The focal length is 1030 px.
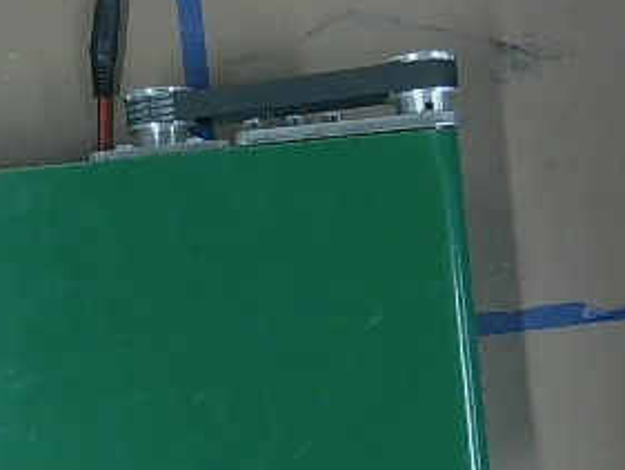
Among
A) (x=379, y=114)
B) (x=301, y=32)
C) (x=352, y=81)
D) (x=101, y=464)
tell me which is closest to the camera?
(x=101, y=464)

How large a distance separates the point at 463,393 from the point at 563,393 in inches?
3.59

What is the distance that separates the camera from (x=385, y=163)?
36.5 centimetres

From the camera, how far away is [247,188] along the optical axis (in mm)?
360

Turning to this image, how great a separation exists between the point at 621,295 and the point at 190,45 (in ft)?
0.688

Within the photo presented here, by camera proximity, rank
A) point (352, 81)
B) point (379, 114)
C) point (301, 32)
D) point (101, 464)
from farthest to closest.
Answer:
point (301, 32), point (379, 114), point (352, 81), point (101, 464)

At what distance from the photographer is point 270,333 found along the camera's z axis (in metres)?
0.359

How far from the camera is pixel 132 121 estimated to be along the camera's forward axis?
387 millimetres

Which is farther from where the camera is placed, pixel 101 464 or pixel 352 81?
pixel 352 81

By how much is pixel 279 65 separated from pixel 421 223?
0.348ft

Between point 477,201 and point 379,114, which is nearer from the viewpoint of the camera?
point 379,114

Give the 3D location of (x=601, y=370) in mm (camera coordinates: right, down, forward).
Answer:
(124, 58, 440)

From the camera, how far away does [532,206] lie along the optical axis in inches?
17.31

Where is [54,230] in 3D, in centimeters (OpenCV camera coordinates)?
(-8.9, -0.1, 35.4)

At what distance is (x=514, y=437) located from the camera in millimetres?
434

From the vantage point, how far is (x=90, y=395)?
35.2 centimetres

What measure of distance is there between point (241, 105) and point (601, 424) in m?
0.205

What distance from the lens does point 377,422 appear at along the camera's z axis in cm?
36.1

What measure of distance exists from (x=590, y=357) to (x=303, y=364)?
0.146 meters

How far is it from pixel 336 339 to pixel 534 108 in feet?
0.483

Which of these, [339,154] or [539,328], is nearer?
[339,154]

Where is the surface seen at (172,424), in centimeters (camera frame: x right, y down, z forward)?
(-4.9, 6.6, 35.4)

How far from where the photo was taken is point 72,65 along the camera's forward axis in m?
0.423
